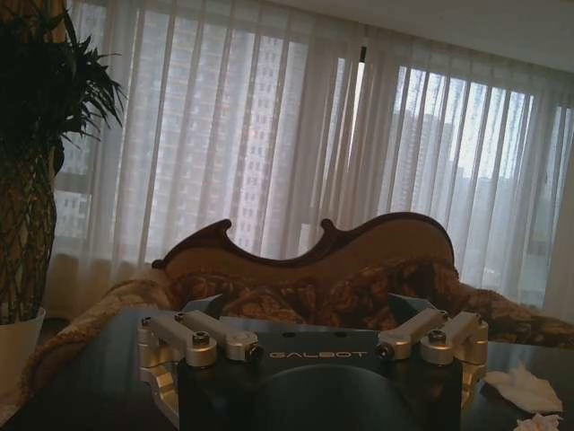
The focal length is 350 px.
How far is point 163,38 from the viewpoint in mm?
2312

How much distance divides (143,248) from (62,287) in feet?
1.941

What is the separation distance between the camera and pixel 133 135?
2.324 metres

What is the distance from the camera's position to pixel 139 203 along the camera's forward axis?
2.356 m

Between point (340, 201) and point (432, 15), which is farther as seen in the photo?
point (340, 201)

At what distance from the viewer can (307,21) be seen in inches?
96.44

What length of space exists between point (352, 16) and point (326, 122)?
68.1 centimetres

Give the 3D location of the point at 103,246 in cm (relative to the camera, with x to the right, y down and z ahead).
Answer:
(-123.3, 17.8, 234.5)

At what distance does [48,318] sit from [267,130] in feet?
6.376

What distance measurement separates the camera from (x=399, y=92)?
8.603 ft

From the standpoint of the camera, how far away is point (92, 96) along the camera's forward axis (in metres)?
1.836

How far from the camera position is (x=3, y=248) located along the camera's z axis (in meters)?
1.519

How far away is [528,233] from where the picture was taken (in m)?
2.856

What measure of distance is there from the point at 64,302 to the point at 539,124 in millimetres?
3783

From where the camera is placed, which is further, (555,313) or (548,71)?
(548,71)

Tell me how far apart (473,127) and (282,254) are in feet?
5.836

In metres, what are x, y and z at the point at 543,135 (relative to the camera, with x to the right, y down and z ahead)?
(2.062, -0.682, 2.819)

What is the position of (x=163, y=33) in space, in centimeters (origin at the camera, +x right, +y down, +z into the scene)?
(-82.2, -122.7, 231.0)

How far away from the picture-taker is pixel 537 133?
2808 millimetres

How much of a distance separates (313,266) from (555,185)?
7.624 feet
